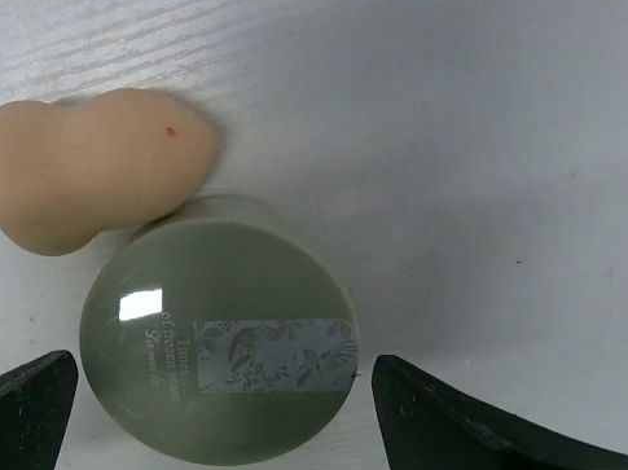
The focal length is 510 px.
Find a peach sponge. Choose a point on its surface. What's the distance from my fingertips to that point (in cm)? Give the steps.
Where the fingertips would meet: pixel (223, 363), depth: about 14.9 cm
Peach sponge: pixel (92, 167), depth: about 11.2 cm
Ahead = object depth - fingertip depth = 11.2 - 14.9 = -3.7 cm
Right of the fingertips: about -2.8 cm
Down from the fingertips: about -4.7 cm
Distance = sqrt(ahead^2 + right^2 + down^2) = sqrt((-3.7)^2 + (-2.8)^2 + (-4.7)^2) = 6.6 cm
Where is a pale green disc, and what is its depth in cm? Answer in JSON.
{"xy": [219, 298], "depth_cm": 12.9}
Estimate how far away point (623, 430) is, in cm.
17.3
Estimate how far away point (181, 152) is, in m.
0.117
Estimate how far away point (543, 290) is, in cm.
15.3
